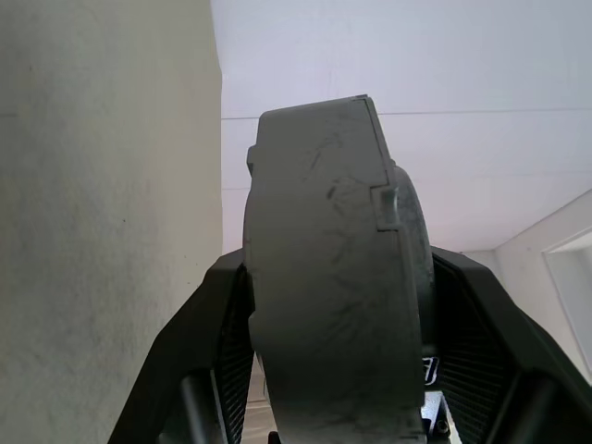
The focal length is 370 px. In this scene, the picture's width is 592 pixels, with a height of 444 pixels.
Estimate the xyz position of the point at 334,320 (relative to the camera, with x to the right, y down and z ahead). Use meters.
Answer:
(0.007, 0.018, 0.069)

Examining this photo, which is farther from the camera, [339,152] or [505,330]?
[339,152]

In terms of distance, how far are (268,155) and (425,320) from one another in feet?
0.169

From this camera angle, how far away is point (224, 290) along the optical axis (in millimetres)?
74

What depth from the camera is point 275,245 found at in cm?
7.4

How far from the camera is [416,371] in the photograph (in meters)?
0.066

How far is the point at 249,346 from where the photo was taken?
0.081 meters

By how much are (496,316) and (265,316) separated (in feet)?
0.136

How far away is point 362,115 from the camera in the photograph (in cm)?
9.2

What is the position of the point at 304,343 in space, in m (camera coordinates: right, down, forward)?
(0.001, 0.023, 0.070)

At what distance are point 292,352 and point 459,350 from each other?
3.3 cm

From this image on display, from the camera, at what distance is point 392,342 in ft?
0.217

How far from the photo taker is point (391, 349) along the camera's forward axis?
6.6 centimetres

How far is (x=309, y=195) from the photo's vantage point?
0.079 m

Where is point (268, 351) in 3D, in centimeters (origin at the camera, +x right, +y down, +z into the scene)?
(-0.6, 2.4, 7.0)

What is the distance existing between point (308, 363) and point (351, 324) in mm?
11

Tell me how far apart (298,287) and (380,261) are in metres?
0.016

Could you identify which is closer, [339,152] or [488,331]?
[488,331]

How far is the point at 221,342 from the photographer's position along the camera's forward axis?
6.3cm

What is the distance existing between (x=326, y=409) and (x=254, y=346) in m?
0.019
